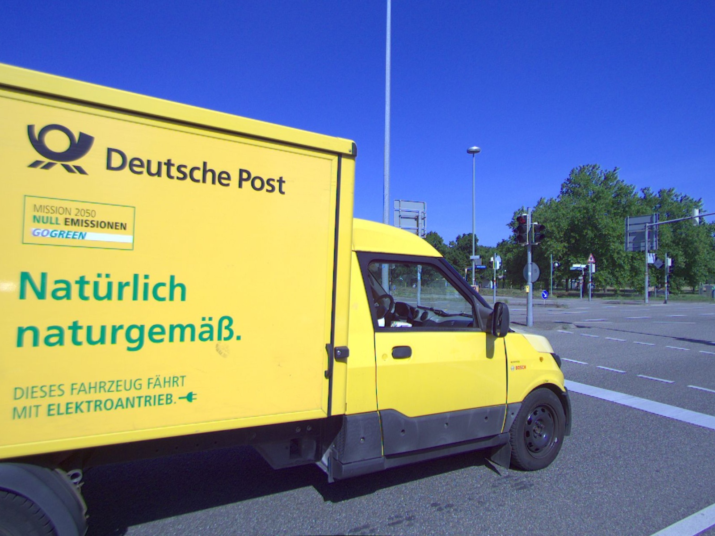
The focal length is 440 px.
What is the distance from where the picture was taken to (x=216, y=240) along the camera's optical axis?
7.02 ft

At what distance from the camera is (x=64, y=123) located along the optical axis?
5.86 feet

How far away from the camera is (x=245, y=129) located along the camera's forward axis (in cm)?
215

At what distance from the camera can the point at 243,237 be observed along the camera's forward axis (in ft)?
7.21

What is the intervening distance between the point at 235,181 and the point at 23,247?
90 cm

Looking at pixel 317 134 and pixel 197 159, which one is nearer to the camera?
pixel 197 159

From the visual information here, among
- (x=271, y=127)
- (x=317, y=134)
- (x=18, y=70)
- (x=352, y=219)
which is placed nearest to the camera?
(x=18, y=70)

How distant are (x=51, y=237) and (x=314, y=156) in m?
1.27

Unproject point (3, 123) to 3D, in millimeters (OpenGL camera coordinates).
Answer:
(-1381, 540, -1681)

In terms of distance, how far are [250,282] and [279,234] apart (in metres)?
0.29

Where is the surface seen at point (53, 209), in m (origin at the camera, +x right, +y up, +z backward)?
(-1.24, 0.23, -1.77)

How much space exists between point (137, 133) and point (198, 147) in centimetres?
26

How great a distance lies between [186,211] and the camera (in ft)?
7.10

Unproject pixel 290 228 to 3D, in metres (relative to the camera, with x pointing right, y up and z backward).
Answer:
(-0.36, 0.20, -2.33)

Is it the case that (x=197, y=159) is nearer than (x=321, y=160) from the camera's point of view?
Yes

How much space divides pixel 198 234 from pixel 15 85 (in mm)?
872

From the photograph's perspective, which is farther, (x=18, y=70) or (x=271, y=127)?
(x=271, y=127)

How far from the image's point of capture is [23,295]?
171 cm

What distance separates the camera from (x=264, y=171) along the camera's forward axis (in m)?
2.24

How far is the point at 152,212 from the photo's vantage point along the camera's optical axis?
1.96 metres

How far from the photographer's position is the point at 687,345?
9.59 m

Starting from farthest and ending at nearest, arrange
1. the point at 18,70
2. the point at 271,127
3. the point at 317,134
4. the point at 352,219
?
the point at 352,219 > the point at 317,134 > the point at 271,127 > the point at 18,70

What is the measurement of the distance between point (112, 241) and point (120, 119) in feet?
1.67
